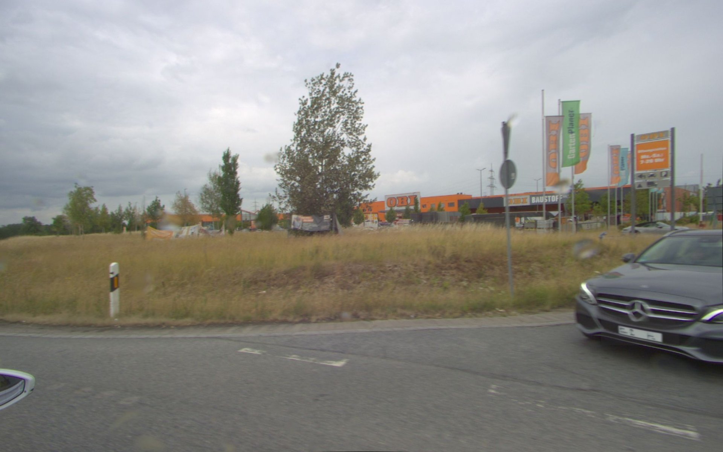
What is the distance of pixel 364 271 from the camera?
10150 mm

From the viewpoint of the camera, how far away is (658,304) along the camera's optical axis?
12.8 feet

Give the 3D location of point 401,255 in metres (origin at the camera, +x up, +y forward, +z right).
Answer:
(-0.67, 11.40, 1.22)

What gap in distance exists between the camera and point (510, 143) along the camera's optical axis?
300 inches

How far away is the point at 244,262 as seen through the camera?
1108 centimetres

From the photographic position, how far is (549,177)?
23911 millimetres

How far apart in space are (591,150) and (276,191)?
75.5ft

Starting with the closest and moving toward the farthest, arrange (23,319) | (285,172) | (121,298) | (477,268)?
(23,319)
(121,298)
(477,268)
(285,172)

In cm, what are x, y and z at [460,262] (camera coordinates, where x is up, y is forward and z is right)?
(-89, 1136, 302)

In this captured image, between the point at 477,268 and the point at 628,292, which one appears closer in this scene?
the point at 628,292

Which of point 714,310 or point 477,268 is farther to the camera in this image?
point 477,268

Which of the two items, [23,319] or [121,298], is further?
[121,298]

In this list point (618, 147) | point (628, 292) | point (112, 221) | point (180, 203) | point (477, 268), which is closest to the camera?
point (628, 292)

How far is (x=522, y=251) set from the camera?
1337 cm

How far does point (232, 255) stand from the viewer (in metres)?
12.3

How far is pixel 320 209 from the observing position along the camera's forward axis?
2351cm

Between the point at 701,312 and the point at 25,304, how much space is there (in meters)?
10.7

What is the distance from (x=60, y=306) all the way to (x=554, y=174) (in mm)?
25396

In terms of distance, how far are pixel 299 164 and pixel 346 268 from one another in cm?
1248

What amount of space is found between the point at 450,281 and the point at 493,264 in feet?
7.96

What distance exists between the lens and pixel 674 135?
79.9 feet

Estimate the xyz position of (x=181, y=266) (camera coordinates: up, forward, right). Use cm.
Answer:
(-93, 1088, -531)

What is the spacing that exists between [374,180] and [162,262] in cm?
1558
